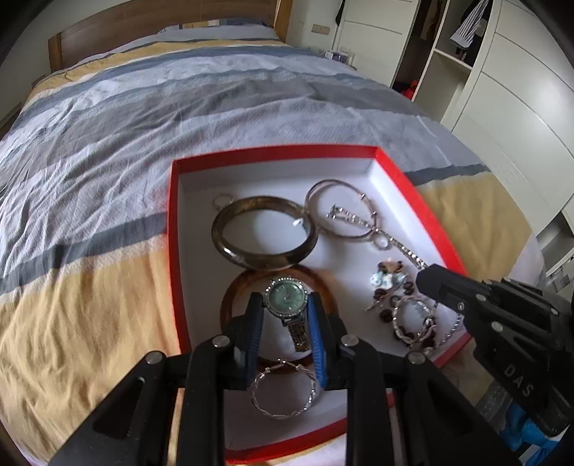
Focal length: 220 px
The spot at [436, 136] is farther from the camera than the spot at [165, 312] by 24.9 cm.
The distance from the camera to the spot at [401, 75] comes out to 112.2 cm.
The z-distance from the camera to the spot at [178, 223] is 14.2 cm.
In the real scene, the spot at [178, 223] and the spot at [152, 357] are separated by 9.9 cm, point to point.
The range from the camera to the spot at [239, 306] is 13.5 cm.
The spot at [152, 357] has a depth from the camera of 6.2 cm.
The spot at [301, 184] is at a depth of 20.9 cm.
